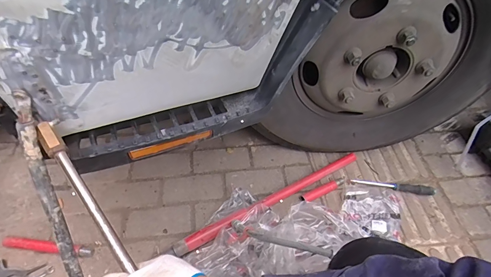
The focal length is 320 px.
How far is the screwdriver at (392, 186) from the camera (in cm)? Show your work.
Edge pixels: (351, 183), (436, 190)
Physical span across the line of sight ≈ 26.5 cm
Apparent span = √((436 − 351)² + (190 − 183)²) = 85 px
Depth = focal length × physical span / apparent span = 320 × 26.5 / 85 = 99.8 cm
